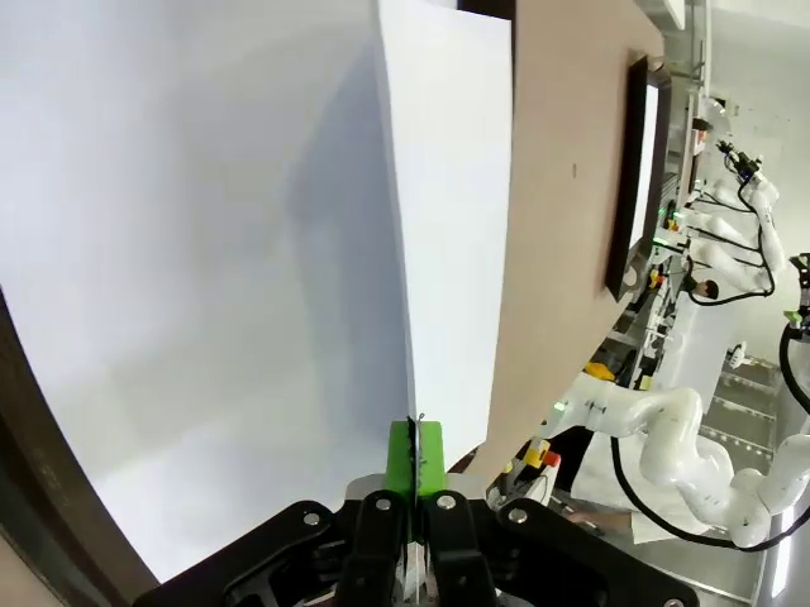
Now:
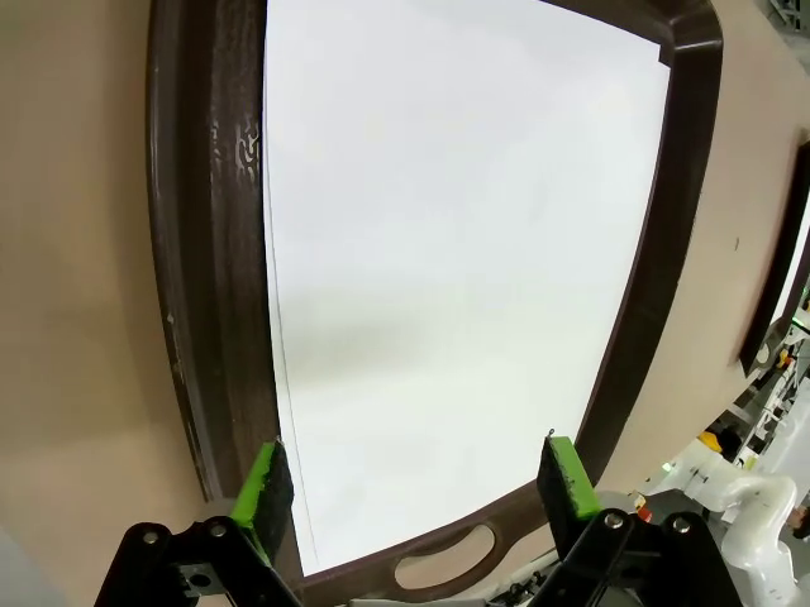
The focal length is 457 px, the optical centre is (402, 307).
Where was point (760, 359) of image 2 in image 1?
[628, 283]
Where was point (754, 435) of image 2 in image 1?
[644, 356]
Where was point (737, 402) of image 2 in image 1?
[616, 328]
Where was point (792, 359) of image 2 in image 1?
[664, 277]
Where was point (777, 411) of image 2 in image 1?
[661, 328]
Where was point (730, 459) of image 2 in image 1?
[625, 384]
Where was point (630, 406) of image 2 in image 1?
hidden
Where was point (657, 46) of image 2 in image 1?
out of view
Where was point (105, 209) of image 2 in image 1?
out of view
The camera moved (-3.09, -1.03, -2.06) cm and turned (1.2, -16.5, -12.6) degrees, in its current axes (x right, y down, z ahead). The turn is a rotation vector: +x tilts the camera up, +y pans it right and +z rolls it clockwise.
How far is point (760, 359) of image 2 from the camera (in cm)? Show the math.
Match in image 1: (628, 283)
Lens distortion: too large to triangulate
Estimated depth ≈ 61.8 cm
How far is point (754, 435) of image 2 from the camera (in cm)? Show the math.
Match in image 1: (644, 356)
Lens distortion: too large to triangulate
Estimated depth ≈ 189.4 cm
